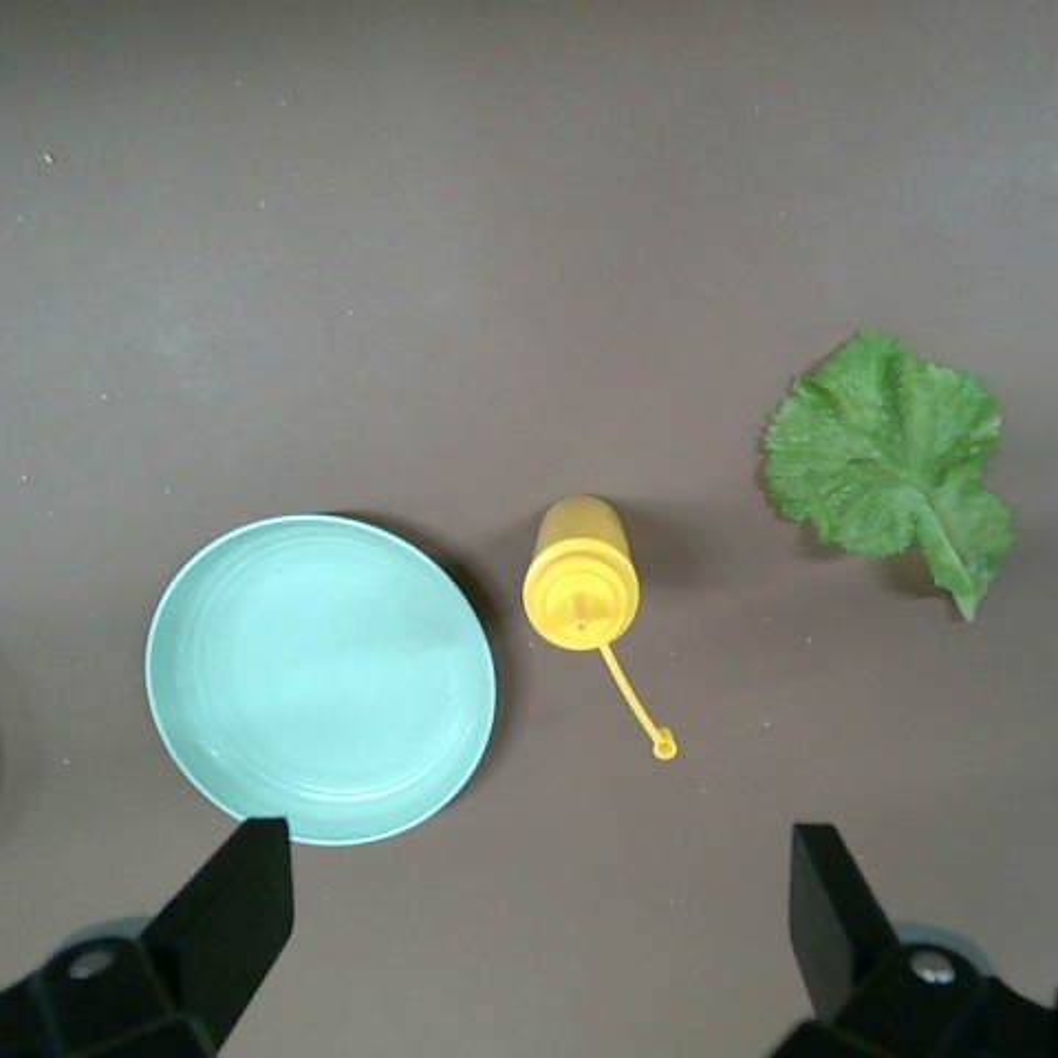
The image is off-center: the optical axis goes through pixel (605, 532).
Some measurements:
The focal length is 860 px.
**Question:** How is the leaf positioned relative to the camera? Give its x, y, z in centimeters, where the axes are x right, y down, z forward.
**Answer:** (15.0, -5.0, 46.3)

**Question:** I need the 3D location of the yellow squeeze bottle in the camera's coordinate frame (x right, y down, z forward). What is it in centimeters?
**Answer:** (-0.9, 2.0, 33.7)

